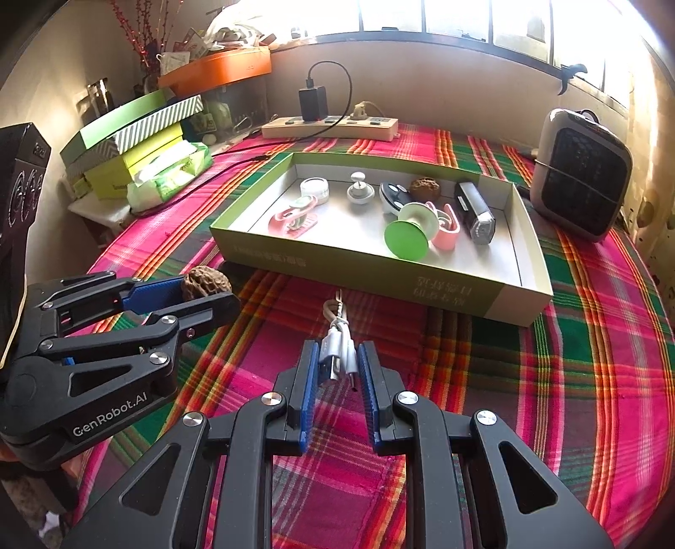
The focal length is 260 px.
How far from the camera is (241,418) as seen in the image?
66 millimetres

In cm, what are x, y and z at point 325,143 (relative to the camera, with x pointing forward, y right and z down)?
(37.7, -1.6, -22.6)

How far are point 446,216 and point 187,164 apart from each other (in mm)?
356

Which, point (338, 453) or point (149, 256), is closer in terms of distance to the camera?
point (338, 453)

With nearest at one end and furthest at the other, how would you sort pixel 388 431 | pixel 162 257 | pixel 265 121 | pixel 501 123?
pixel 388 431
pixel 162 257
pixel 501 123
pixel 265 121

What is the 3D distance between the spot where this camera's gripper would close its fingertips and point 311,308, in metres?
0.04

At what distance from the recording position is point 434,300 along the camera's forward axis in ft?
0.50

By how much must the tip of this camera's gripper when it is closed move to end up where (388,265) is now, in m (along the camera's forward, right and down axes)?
(0.014, 0.029, -0.046)

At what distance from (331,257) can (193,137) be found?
60.0cm

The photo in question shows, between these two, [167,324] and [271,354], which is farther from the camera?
[271,354]

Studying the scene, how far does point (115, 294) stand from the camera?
109 millimetres

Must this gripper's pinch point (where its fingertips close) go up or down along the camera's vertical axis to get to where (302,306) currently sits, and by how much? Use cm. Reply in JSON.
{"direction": "up", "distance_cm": 2.1}

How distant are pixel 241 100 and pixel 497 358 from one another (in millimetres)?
654

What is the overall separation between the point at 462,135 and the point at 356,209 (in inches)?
14.35

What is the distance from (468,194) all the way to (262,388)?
0.22m

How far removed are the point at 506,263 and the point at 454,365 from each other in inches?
4.09

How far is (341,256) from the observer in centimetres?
15.1

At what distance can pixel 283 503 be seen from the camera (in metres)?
0.09

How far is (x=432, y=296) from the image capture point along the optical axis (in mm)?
150

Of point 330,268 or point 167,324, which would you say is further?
point 330,268

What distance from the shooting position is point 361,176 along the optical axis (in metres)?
0.21

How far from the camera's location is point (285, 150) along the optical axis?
0.37 meters

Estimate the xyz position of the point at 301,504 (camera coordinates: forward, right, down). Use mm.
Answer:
(89, -16, 105)

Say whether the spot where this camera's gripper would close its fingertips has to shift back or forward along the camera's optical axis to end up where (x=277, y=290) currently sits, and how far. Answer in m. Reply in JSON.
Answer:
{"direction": "forward", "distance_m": 0.049}

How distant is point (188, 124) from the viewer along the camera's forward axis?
1.553 feet

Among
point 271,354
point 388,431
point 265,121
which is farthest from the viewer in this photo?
point 265,121

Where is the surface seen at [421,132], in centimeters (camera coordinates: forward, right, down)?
(40.6, 15.9, -28.0)
